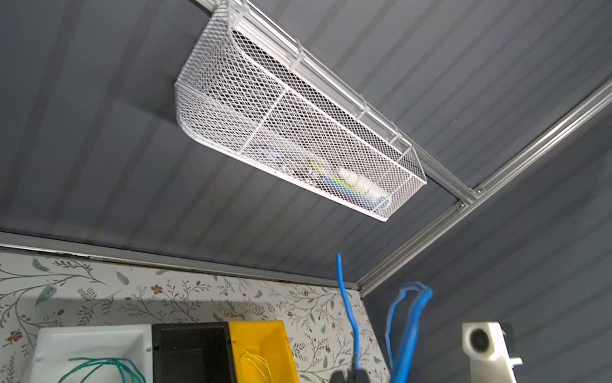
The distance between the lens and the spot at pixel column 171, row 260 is 671 mm.
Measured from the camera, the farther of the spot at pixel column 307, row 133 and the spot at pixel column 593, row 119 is the spot at pixel column 593, row 119.
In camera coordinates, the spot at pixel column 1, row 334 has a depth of 450 mm.
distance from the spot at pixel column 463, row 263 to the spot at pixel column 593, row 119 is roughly 459 mm
